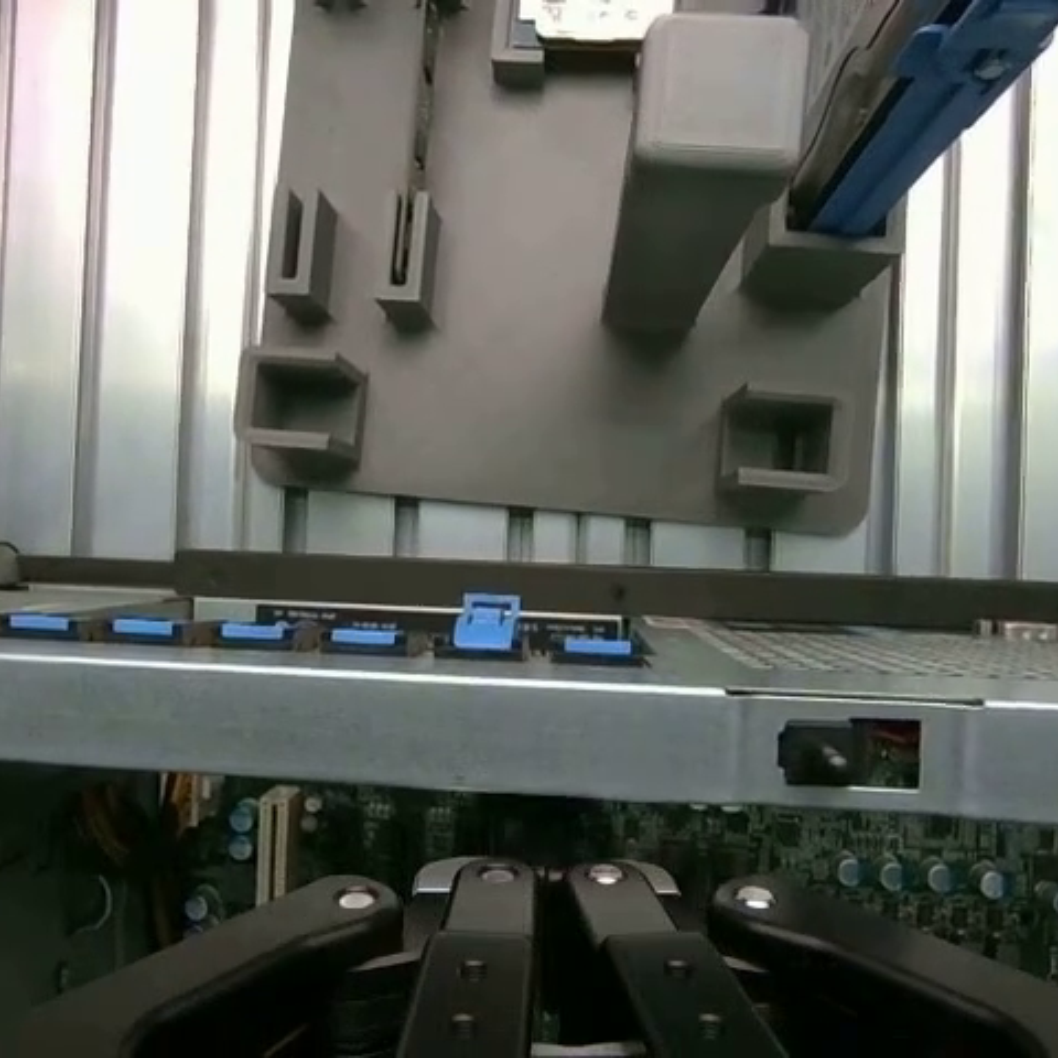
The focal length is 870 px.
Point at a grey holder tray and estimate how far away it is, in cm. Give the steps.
Position in the image: (435, 296)
Opposite edges: (275, 230), (887, 306)
Size in the image = sqrt((887 - 275)^2 + (306 - 230)^2) = 617 px
True size ≈ 20.5 cm
Depth = focal length * true size / size in the image = 870 * 20.5 / 617 = 28.9 cm
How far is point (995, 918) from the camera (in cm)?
26.2
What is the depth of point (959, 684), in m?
0.139
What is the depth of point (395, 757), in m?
0.131
